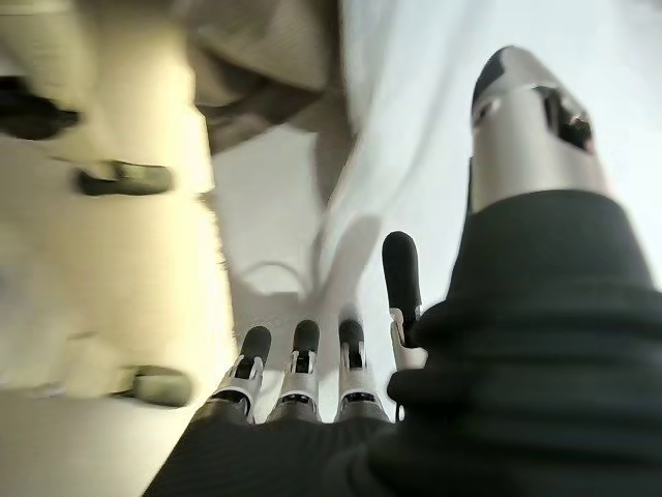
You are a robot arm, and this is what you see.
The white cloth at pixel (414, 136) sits 32.5 centimetres from the camera.
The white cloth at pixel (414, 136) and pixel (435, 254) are 12.5 centimetres apart.
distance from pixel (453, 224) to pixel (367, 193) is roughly 8.9 centimetres
